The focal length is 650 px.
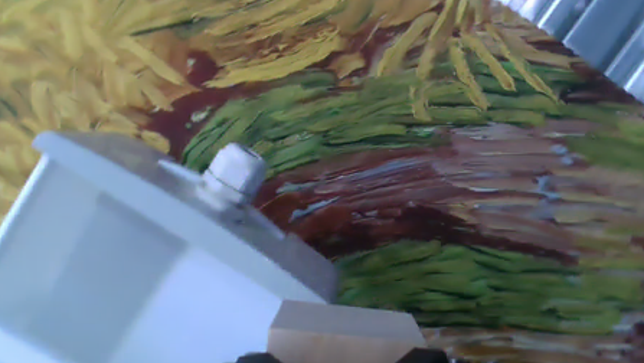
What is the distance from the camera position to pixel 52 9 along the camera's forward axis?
50.6cm

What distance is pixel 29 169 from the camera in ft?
1.704

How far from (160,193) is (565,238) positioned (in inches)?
12.46

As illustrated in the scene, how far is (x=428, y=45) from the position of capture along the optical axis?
19.13 inches

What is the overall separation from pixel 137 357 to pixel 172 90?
0.202 metres

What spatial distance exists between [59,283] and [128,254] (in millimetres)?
46

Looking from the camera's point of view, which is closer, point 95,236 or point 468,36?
point 95,236

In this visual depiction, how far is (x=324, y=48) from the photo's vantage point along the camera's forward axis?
49.3cm

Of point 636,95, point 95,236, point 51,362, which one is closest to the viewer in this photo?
point 51,362

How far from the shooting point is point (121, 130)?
51.2 centimetres

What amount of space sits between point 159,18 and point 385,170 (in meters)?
0.207

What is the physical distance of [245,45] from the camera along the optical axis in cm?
49.8

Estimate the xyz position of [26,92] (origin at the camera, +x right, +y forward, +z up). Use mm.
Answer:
(-226, 514, 68)

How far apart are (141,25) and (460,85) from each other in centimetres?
24.6

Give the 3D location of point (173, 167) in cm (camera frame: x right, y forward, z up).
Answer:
(-8.5, 37.8, 0.8)

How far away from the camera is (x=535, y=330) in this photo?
1.632 feet

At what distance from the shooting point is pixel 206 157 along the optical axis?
0.508 metres

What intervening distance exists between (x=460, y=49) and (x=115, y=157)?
0.270 m

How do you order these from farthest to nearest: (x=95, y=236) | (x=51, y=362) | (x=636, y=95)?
(x=636, y=95), (x=95, y=236), (x=51, y=362)

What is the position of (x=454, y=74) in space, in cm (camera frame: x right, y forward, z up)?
(10.0, 48.6, 8.1)

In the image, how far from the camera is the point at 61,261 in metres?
0.411

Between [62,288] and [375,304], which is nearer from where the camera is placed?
[62,288]

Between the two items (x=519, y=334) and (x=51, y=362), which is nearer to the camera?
(x=51, y=362)
